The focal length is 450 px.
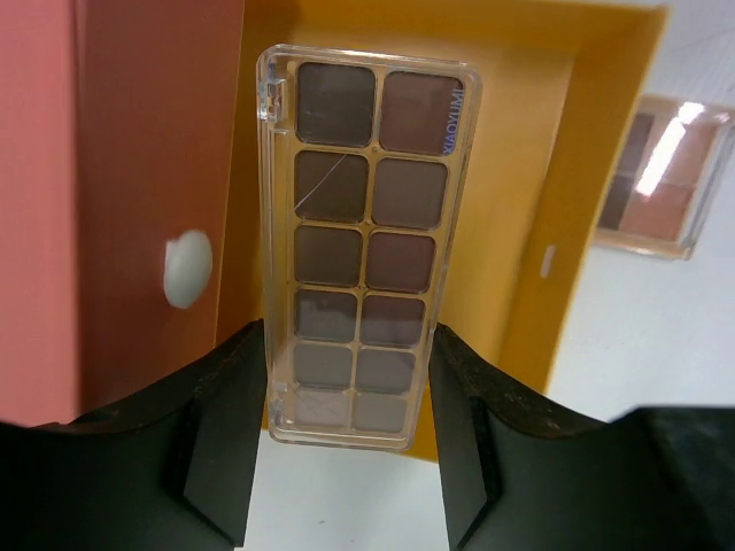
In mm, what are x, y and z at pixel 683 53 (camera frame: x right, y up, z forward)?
(135, 97, 193)

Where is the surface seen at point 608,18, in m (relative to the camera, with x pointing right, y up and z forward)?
(0.083, 0.090, 0.156)

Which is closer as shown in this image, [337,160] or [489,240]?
[337,160]

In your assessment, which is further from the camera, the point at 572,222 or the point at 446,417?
the point at 572,222

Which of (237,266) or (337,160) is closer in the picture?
(337,160)

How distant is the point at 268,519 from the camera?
0.29 m

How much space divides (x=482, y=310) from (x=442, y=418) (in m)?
0.12

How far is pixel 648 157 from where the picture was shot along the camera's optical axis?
20.7cm

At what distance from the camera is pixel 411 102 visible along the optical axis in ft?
0.33

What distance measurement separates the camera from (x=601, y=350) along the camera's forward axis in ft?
0.78

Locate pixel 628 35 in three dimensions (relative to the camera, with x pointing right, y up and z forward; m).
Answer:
(0.091, 0.085, 0.157)

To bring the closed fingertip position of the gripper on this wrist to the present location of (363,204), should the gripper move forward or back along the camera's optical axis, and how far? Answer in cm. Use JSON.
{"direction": "back", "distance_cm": 3.5}

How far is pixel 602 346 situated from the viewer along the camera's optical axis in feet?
0.77

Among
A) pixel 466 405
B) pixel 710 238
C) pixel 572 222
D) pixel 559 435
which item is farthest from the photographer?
pixel 710 238

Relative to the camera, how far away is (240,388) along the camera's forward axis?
11.1cm

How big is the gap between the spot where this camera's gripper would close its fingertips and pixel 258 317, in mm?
113

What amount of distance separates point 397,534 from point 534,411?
253mm

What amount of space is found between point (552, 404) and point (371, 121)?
0.07 metres

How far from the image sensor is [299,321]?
133mm

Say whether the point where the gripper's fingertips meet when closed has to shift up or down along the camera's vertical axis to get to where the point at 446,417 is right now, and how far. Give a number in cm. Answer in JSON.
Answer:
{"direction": "down", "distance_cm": 1.8}

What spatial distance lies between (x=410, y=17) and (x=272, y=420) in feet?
0.57

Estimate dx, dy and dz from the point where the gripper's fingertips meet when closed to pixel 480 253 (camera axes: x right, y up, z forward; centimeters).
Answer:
(6.1, 3.0, 7.7)

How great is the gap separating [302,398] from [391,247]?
0.209 feet

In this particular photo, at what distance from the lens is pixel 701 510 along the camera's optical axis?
0.03 meters

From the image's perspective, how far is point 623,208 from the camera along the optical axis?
214mm

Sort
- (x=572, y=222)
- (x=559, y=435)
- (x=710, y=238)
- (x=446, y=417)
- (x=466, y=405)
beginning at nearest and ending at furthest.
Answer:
(x=559, y=435) → (x=466, y=405) → (x=446, y=417) → (x=572, y=222) → (x=710, y=238)

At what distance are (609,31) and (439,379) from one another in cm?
14.4
